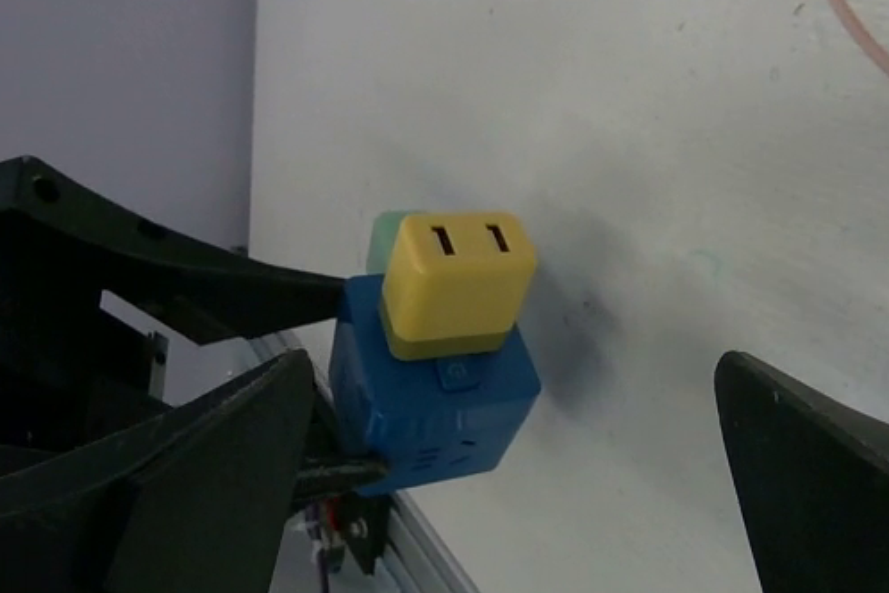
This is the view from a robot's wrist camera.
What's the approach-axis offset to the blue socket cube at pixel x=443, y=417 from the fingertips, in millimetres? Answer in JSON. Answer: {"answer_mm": 31}
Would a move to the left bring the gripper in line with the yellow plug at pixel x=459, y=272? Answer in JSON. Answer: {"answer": true}
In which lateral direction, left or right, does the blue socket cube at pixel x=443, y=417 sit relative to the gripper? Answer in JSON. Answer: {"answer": "left"}
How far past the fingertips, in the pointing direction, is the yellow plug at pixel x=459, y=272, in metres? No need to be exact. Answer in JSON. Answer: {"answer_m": 0.05}
